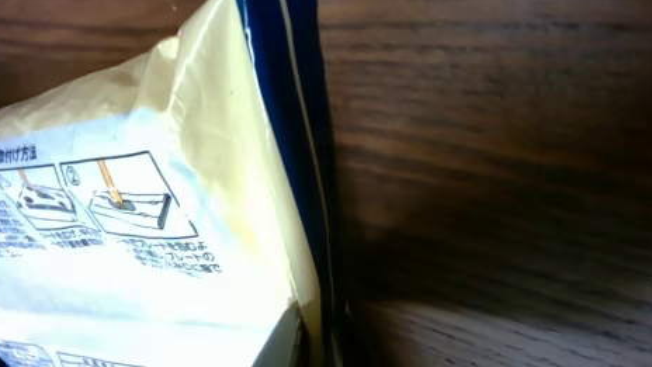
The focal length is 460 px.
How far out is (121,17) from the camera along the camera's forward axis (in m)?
0.098

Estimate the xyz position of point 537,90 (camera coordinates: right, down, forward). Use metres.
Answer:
(0.028, -0.012, 0.061)

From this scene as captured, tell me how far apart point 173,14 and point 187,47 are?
18 millimetres

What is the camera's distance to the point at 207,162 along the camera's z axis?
0.083m

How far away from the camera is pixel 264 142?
77mm

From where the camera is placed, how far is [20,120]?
0.108 meters

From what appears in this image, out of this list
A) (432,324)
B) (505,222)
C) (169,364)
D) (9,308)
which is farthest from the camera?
(9,308)

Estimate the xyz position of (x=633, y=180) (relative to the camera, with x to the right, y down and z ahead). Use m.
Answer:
(0.040, 0.000, 0.060)

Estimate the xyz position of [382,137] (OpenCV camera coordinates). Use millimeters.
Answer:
(10, -8, 77)

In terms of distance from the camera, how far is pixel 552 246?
0.071 metres

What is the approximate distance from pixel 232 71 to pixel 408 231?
0.042m

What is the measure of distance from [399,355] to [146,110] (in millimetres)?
76

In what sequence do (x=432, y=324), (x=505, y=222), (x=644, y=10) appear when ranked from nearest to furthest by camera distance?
(x=644, y=10) → (x=505, y=222) → (x=432, y=324)

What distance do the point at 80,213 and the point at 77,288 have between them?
1.38 inches

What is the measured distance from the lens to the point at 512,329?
0.276 ft

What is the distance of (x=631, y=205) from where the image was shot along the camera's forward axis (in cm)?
6.2

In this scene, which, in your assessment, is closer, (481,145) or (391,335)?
(481,145)

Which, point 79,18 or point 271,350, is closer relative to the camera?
point 271,350

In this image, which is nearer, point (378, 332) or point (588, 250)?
point (588, 250)

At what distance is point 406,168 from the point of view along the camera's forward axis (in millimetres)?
78

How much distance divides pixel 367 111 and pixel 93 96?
2.36 inches

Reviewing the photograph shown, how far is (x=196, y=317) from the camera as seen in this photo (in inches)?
4.40
